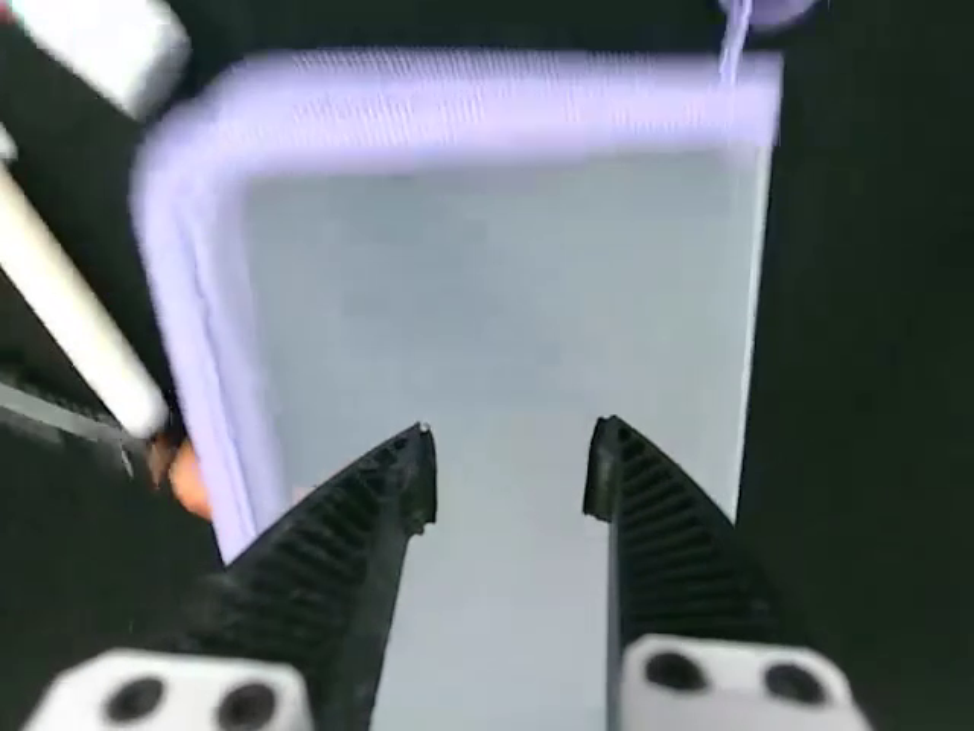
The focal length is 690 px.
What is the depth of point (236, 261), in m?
0.17
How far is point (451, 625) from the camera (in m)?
0.21
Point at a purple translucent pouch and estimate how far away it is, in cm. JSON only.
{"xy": [495, 247], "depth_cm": 16.6}
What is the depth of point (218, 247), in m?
0.16
